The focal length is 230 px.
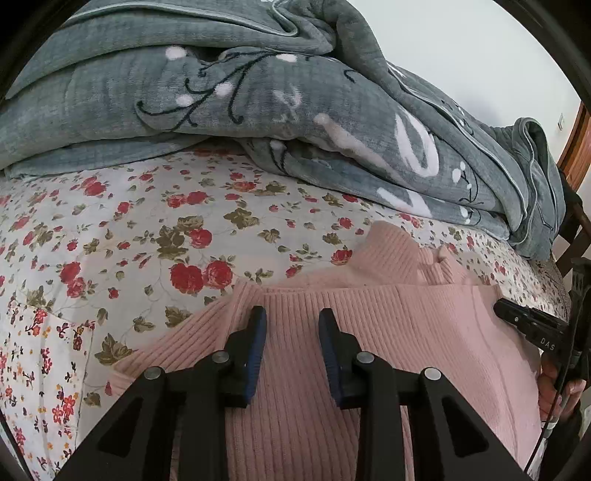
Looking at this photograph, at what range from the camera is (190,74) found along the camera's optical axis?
0.428 ft

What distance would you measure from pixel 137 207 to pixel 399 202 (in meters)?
0.273

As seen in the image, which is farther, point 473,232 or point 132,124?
point 473,232

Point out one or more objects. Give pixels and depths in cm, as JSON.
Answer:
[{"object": "floral bed sheet", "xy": [147, 221], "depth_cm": 14.7}, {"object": "grey blanket", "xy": [258, 92], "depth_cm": 15.1}, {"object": "pink ribbed sweater", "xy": [369, 333], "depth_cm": 12.1}]

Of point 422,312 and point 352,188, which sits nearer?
point 422,312

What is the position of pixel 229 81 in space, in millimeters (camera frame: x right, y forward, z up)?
(-52, 142, 146)

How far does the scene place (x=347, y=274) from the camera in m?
0.154

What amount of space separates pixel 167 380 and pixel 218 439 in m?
0.035

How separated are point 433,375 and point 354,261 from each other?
0.353 ft

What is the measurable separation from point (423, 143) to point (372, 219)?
11.5 cm

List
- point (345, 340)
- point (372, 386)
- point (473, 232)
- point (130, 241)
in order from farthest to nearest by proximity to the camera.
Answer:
point (473, 232)
point (130, 241)
point (345, 340)
point (372, 386)

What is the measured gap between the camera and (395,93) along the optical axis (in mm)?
192

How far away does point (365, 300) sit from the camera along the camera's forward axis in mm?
135

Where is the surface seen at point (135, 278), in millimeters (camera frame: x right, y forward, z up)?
(-97, 116, -13)

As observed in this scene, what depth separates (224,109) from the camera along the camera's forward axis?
158 mm

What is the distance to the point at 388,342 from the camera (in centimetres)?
11.8

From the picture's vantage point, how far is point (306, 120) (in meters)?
0.175

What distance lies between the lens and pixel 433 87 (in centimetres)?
35.8
